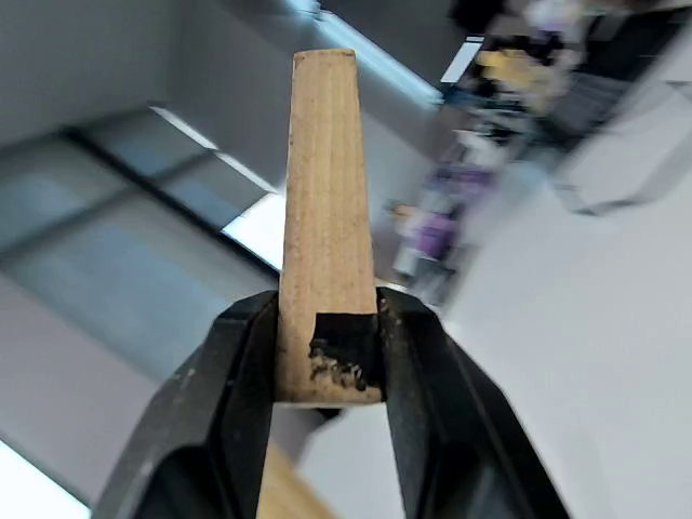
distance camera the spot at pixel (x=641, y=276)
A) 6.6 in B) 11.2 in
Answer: B
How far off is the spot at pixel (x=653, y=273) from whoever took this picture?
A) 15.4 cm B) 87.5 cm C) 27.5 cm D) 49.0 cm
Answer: C
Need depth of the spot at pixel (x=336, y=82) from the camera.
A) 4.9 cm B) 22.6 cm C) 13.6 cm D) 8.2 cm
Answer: C
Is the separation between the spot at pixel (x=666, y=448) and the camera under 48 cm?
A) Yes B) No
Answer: A
